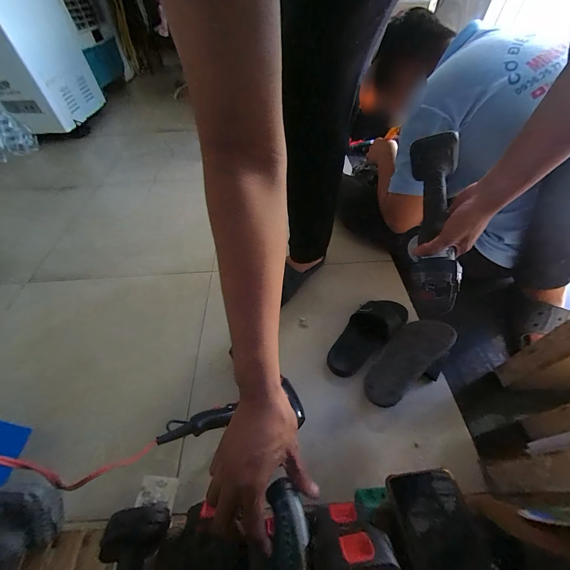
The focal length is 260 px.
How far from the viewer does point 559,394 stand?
21.75 inches

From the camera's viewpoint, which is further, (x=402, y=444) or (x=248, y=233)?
(x=402, y=444)

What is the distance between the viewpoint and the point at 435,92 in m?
0.610

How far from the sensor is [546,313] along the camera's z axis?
0.658m

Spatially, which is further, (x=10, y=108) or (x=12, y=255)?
(x=10, y=108)

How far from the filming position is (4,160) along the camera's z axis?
133.6 centimetres

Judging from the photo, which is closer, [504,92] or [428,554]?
[428,554]

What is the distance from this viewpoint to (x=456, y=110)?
57.5cm

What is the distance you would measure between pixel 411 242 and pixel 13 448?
905 mm

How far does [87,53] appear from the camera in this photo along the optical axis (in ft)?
5.591

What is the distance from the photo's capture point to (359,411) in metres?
0.586

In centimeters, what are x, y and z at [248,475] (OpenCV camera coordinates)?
(-3.8, 19.6, 26.7)

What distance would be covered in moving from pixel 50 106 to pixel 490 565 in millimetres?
2405

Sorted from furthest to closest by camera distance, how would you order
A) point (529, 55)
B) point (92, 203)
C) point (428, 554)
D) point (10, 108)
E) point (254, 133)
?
1. point (10, 108)
2. point (92, 203)
3. point (529, 55)
4. point (428, 554)
5. point (254, 133)

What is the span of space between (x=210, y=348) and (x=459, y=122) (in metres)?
0.800

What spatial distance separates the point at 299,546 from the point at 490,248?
76.5cm

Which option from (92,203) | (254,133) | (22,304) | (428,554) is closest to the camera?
(254,133)

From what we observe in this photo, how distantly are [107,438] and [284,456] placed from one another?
46.7 cm

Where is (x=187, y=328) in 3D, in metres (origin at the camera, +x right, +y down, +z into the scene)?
(-0.284, 0.127, 0.759)

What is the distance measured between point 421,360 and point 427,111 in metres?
0.586

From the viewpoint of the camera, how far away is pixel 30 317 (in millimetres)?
892

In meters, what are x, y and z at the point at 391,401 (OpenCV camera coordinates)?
(0.231, 0.254, 0.565)

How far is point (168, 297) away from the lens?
831 mm
